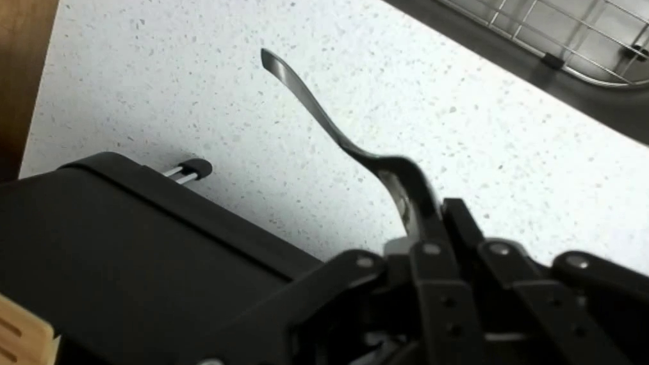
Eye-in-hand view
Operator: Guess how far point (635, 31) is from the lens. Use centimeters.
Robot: 45.0 cm
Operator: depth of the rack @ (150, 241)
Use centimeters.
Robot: 25.5 cm
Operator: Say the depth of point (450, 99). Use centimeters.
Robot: 30.2 cm
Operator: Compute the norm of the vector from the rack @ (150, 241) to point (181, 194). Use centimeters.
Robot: 5.1 cm
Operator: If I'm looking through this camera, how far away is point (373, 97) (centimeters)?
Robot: 31.7 cm
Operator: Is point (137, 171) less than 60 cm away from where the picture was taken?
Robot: yes
